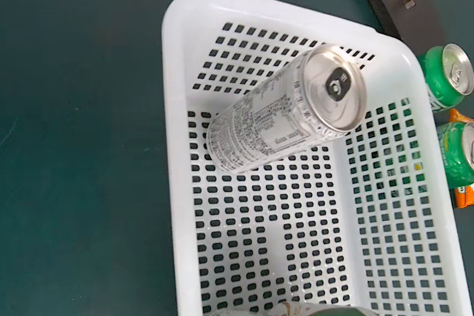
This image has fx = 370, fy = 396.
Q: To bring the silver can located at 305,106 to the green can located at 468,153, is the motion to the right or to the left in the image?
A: Right.
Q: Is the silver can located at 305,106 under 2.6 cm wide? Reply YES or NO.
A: NO.
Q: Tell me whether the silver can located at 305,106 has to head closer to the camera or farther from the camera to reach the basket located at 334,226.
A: Farther.
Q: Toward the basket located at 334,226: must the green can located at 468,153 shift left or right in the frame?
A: Left.
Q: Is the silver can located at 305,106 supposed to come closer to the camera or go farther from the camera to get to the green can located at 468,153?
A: Farther.
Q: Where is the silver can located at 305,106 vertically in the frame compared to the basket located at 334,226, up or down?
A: Up.
